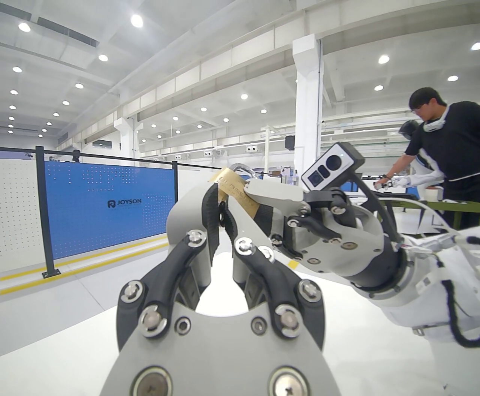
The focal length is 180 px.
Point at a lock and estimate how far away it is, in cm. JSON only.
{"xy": [235, 189], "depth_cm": 15.0}
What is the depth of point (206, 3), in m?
3.01
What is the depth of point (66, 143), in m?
6.81
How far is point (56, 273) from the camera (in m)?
1.55
